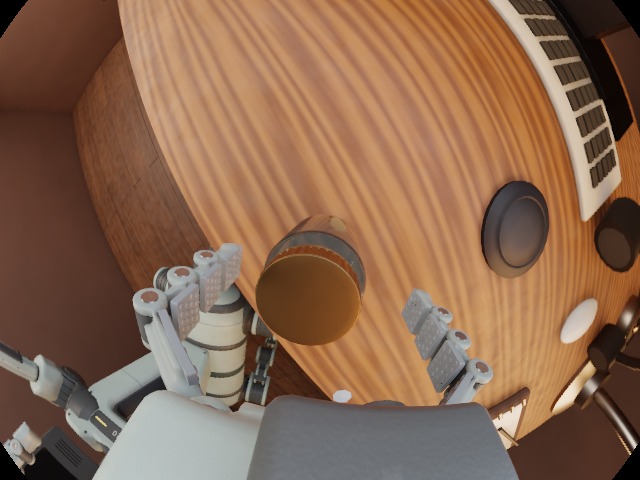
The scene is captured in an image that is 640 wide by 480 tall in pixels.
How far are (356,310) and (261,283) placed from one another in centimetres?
6.6

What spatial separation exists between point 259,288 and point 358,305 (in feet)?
0.220

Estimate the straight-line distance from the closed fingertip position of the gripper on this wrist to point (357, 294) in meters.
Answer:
0.021

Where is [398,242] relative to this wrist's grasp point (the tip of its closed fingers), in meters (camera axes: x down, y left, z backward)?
(-0.026, -0.089, -0.114)

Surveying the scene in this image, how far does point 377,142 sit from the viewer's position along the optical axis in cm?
23.5

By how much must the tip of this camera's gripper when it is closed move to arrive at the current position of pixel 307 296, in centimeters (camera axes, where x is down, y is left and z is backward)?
(0.8, 1.2, 0.1)

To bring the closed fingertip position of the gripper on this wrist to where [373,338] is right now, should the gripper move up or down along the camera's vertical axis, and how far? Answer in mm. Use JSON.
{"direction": "down", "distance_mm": 112}

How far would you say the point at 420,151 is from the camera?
0.759ft

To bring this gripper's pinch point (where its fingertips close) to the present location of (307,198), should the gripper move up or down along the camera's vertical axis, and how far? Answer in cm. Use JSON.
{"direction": "up", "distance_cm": 7.7}

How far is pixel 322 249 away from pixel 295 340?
7.1 centimetres

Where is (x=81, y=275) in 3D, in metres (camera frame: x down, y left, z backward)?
(0.241, 1.617, -0.920)

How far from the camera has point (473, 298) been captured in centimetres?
26.8

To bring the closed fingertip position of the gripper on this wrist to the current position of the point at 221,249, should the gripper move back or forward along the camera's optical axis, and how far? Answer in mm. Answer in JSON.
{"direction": "back", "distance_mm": 18}

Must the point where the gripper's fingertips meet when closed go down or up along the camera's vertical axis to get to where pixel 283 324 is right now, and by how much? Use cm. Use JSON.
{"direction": "down", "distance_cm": 3.2}

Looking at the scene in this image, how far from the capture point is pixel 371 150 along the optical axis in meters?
0.238

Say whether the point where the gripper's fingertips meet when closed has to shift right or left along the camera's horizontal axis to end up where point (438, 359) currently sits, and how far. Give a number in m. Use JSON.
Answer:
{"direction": "right", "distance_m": 0.055}

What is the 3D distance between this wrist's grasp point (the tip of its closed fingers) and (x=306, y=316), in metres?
0.028

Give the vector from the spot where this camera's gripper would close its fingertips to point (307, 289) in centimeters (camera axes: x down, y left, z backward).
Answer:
(0.3, 1.2, 0.2)

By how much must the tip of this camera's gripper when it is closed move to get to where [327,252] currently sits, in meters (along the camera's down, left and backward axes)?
(-0.020, -0.001, -0.005)

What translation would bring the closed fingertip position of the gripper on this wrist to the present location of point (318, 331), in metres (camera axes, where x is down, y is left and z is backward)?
(0.036, 0.005, -0.005)
